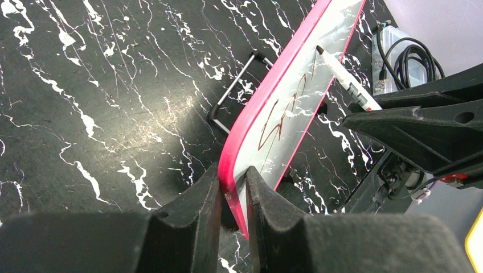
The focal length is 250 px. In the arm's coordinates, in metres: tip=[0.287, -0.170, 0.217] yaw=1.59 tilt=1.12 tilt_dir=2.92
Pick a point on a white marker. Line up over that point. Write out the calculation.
White marker: pixel (349, 82)
Spot straight below the gripper: (168, 178)
Error right in the picture ≈ 0.086 m
Error up in the picture ≈ 0.064 m
Picture right, in the arm's axes = (cos(yaw), sin(yaw)) = (cos(1.59), sin(1.59)) = (-0.019, 1.000)
Picture up, in the arm's axes = (-sin(yaw), cos(yaw)) = (-1.000, -0.019)
Move = error right × picture right + error up × picture up = 0.086 × (-0.019, 1.000) + 0.064 × (-1.000, -0.019) = (-0.066, 0.085) m
Target = tip + move = (0.287, -0.170) + (-0.066, 0.085) = (0.221, -0.085) m
Distance to move = √((-0.066)² + 0.085²) = 0.108 m
Lined up before the move (within 0.02 m)? 0.108 ≥ 0.02, so no
